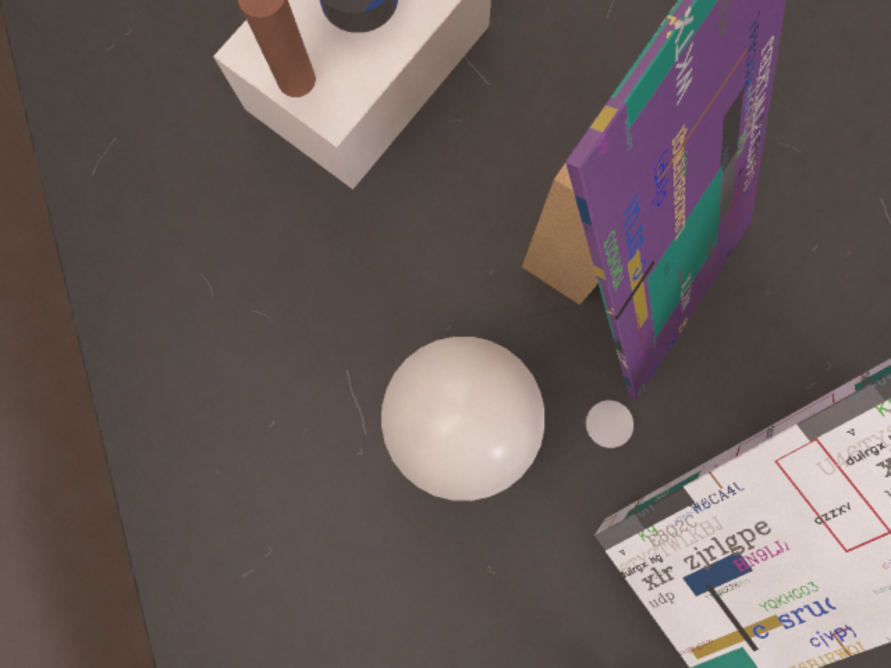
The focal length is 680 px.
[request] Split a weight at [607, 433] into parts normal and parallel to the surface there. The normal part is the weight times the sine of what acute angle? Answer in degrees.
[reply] 90 degrees
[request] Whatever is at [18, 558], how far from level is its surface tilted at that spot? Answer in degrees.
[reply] 90 degrees
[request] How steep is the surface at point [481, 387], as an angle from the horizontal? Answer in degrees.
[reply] 21 degrees
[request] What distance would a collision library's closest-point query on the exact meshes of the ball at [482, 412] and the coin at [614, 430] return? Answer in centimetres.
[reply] 3 cm
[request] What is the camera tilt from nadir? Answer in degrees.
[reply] 10 degrees
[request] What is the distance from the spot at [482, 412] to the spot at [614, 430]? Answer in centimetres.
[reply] 9 cm
